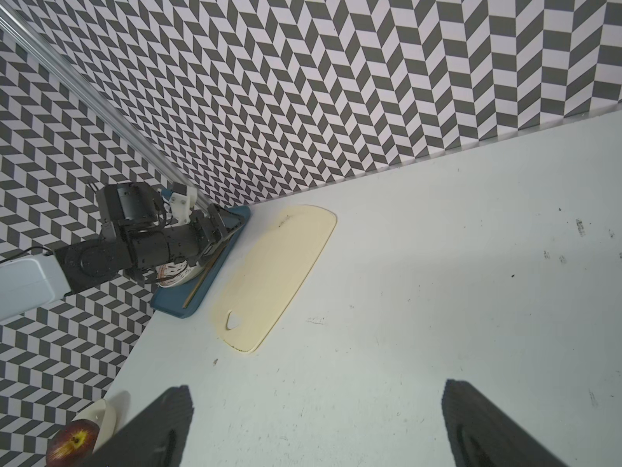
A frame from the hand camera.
Straight-line range from the fingertips to the cream cutting board @ (272, 278): 0.359 m.
